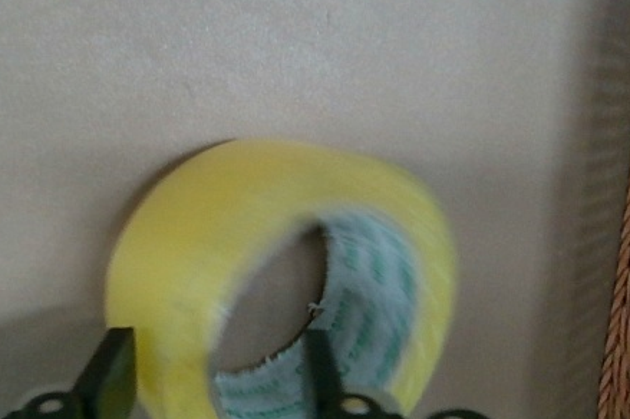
Q1. What's the planar correction from the current tool axis to the tape @ (205, 236)? Tell me briefly.
A1. That's 0.3 cm left and 4.4 cm up.

